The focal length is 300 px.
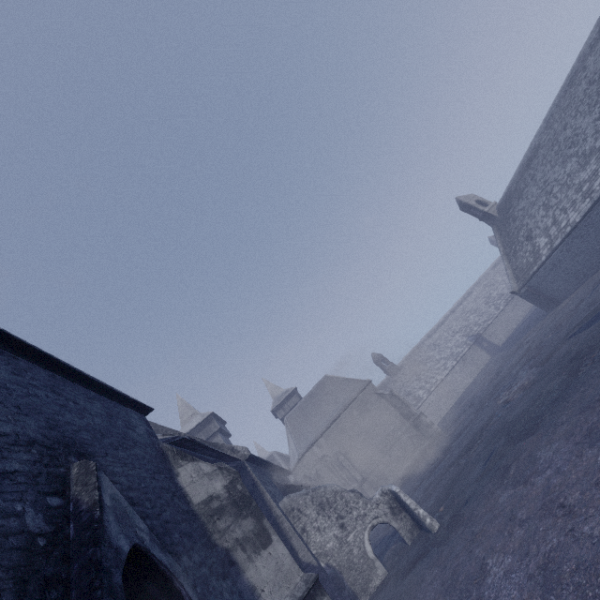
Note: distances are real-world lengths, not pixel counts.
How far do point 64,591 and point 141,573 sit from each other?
111 centimetres

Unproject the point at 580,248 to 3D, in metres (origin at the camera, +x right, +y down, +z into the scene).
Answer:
(19.51, -3.55, 20.84)

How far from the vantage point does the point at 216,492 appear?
6.55 metres

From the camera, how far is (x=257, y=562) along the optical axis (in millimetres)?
5820

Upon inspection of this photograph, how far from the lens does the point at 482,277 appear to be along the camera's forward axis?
183ft

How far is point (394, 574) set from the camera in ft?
35.9

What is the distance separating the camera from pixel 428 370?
43.4m

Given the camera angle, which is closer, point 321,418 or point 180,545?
point 180,545

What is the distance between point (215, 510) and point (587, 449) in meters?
7.94

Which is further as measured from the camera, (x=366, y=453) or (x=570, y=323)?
(x=366, y=453)

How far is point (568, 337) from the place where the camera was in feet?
47.1

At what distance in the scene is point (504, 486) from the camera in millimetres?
8445

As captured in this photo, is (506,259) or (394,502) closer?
(394,502)

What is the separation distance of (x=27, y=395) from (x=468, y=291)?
2422 inches

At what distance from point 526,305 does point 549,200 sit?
28.8 metres

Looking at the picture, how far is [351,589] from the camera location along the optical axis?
1155cm

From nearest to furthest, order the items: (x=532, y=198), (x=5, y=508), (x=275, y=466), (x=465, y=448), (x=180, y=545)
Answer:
1. (x=5, y=508)
2. (x=180, y=545)
3. (x=465, y=448)
4. (x=275, y=466)
5. (x=532, y=198)

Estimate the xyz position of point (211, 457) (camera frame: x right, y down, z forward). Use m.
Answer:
(-3.59, 6.40, 12.16)

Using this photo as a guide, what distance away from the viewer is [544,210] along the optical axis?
23.0 m

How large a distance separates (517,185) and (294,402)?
109 ft

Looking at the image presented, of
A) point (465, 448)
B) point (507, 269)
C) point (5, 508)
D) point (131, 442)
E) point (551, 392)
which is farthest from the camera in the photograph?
point (507, 269)

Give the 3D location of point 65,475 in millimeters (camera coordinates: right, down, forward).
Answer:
(-2870, 2148, 3666)

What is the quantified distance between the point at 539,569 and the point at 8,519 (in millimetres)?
7451
